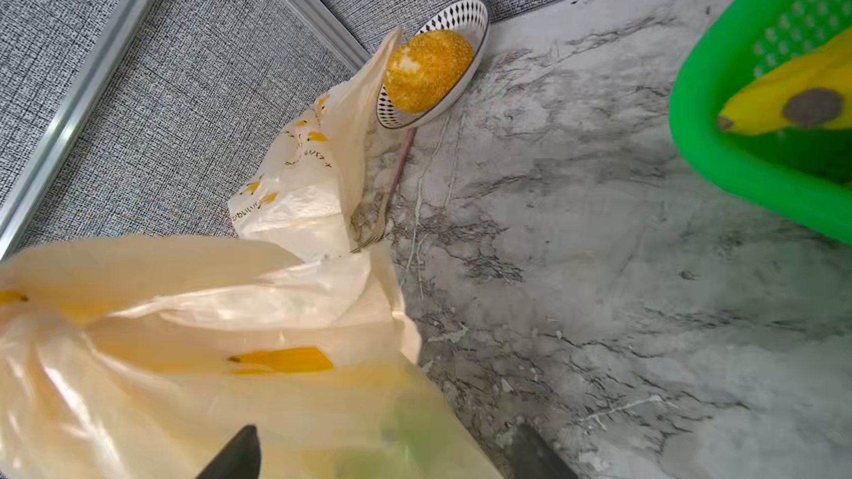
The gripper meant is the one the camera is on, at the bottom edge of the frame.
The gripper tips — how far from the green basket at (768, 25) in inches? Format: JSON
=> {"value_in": 10}
